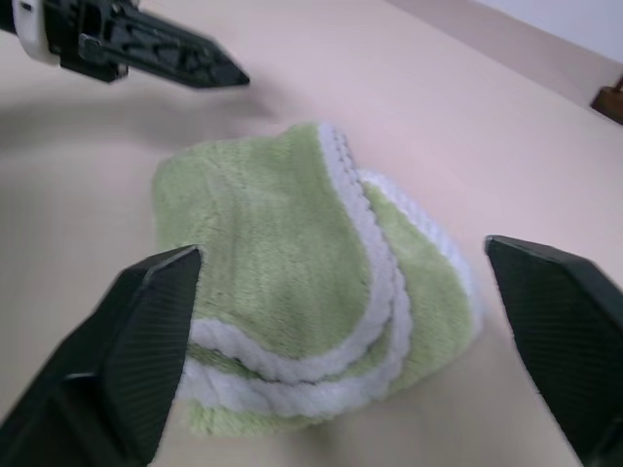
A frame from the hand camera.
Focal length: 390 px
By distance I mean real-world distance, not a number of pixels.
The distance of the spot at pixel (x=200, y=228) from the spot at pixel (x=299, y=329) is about 66 mm.
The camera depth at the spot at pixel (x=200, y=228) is 178 mm.
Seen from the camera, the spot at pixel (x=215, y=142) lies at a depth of 236 mm.
